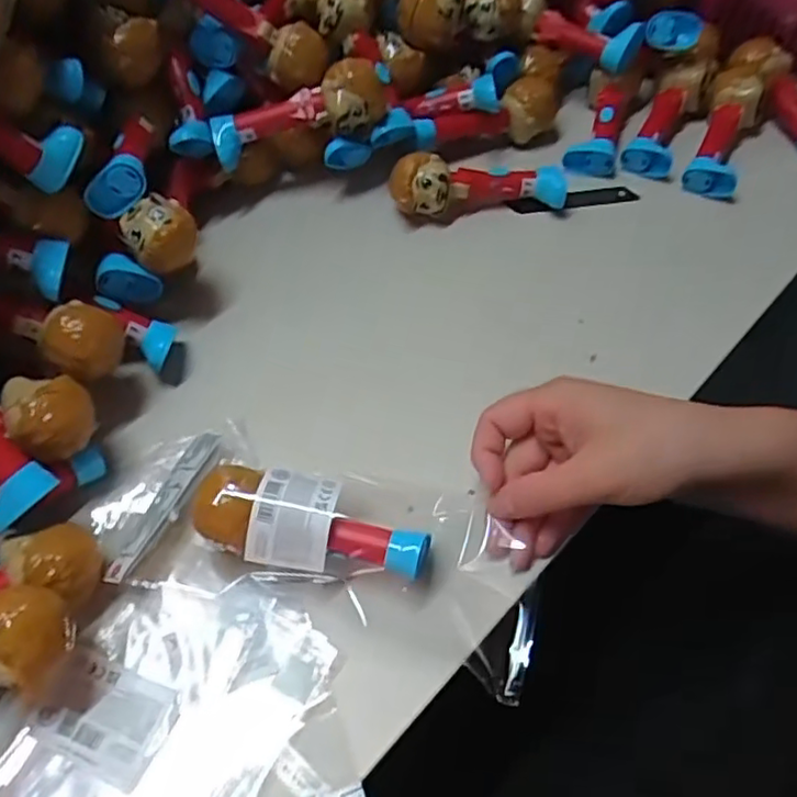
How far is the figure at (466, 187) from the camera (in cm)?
50.7
